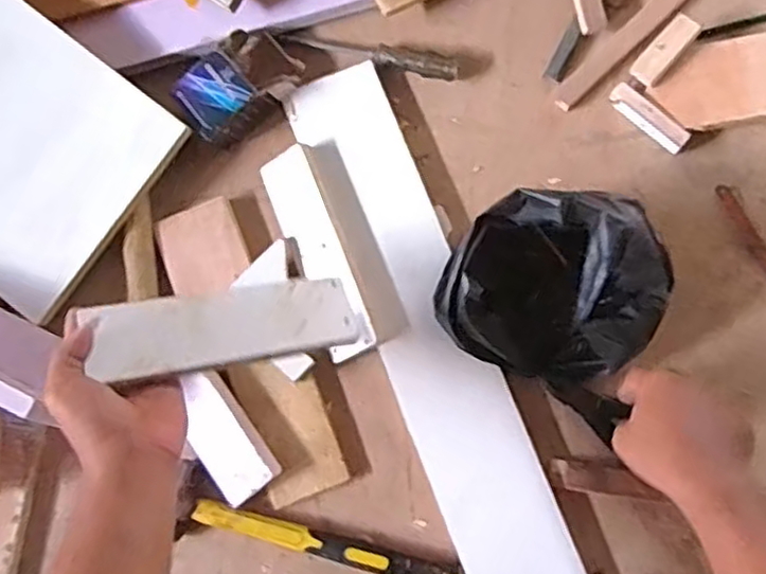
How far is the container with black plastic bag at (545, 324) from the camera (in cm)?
64.8
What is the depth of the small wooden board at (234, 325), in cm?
58.2
